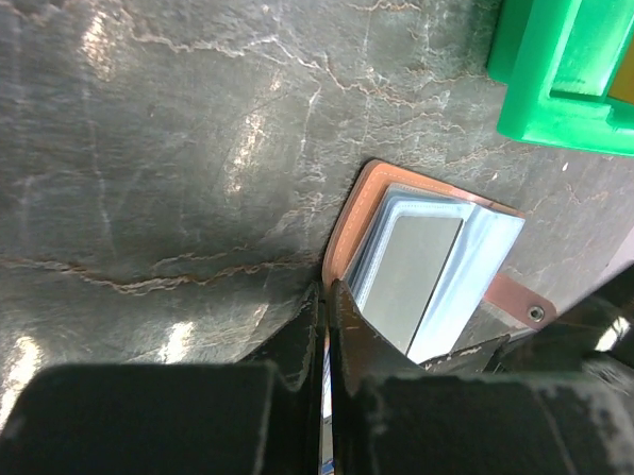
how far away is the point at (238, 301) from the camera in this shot Approximately 12.8 cm
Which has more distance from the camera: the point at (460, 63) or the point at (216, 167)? The point at (460, 63)
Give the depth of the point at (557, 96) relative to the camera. Approximately 11.6 cm
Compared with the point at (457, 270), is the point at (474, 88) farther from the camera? No
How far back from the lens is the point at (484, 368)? Approximately 36.1 cm
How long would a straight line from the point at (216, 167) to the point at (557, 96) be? Approximately 9.8 cm
